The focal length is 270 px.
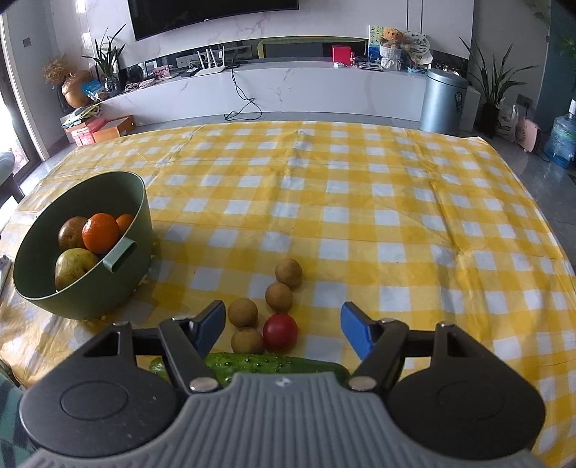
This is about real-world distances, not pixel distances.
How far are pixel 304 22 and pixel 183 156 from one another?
1575 millimetres

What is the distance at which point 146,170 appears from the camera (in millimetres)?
437

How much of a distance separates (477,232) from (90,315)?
456 millimetres

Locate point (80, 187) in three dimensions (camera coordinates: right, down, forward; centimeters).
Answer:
(-27.7, -7.5, 28.4)

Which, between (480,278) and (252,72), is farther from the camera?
(252,72)

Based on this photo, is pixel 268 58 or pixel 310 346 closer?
pixel 310 346

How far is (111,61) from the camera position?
1.475 metres

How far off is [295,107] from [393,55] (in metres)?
0.740

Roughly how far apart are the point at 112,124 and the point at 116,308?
6.807 feet

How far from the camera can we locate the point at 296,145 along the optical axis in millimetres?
445

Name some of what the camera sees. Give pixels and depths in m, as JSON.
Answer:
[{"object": "brownish pear", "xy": [72, 232], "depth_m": 0.249}, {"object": "yellow-green pear", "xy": [74, 265], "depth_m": 0.216}]

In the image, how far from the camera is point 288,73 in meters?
1.403

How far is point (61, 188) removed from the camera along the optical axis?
45.3cm

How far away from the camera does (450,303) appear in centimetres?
22.4

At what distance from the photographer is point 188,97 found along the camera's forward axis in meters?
1.574

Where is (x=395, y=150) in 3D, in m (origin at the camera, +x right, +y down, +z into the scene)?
(0.195, -0.161, 0.423)

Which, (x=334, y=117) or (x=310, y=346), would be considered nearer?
(x=310, y=346)

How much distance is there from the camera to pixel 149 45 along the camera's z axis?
1478 mm
